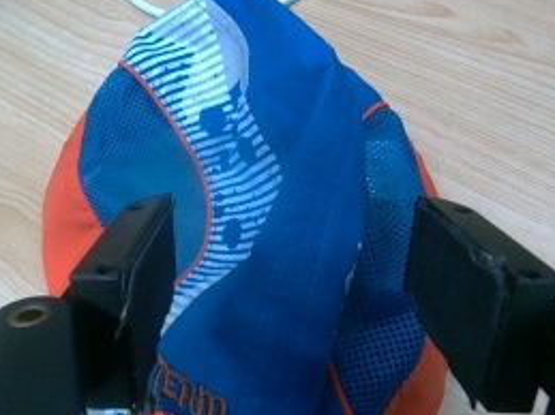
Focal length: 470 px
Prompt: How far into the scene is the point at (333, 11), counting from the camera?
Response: ~26.3cm

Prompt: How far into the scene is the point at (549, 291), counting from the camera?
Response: ~7.0cm

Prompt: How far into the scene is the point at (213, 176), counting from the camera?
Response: ~19.3cm

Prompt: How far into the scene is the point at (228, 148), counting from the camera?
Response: ~19.0cm

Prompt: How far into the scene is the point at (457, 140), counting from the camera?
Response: ~22.8cm

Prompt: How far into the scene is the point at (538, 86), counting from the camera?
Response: ~24.0cm

